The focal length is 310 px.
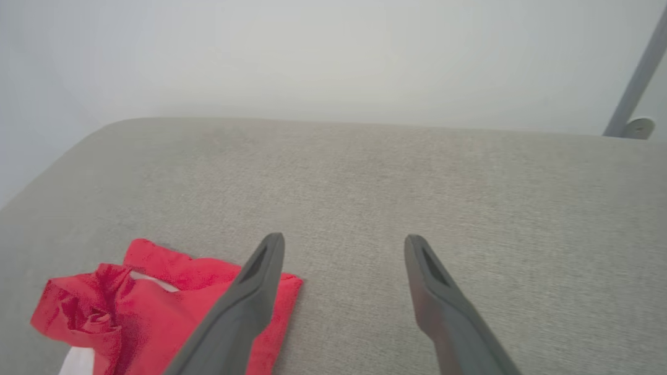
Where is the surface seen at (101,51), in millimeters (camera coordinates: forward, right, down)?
(689, -533, -311)

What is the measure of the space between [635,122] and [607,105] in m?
0.15

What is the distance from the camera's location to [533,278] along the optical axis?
0.24 meters

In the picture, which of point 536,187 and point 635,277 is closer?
point 635,277

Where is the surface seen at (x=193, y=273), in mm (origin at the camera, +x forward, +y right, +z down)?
(283, -130, 80)

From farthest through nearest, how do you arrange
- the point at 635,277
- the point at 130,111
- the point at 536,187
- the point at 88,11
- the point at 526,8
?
the point at 130,111, the point at 88,11, the point at 526,8, the point at 536,187, the point at 635,277

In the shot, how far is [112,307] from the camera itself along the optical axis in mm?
249

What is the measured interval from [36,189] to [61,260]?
255 millimetres

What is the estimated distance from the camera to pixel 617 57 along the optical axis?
417 millimetres

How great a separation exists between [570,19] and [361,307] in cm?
47.8

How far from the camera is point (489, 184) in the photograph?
0.32 m

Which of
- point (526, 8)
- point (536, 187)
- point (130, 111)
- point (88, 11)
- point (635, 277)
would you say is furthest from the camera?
point (130, 111)

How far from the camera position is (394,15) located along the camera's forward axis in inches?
18.42

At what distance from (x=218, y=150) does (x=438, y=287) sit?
1.421ft

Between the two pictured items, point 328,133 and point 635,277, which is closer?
point 635,277

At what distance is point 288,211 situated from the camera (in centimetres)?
33.4

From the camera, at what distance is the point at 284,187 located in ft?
1.19

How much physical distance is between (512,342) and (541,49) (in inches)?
16.93

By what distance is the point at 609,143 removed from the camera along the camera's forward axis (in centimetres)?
34.5

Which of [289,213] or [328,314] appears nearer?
[328,314]

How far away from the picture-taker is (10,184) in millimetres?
819

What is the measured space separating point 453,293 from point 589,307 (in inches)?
8.65

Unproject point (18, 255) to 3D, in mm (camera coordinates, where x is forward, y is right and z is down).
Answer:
(399, -427, 92)
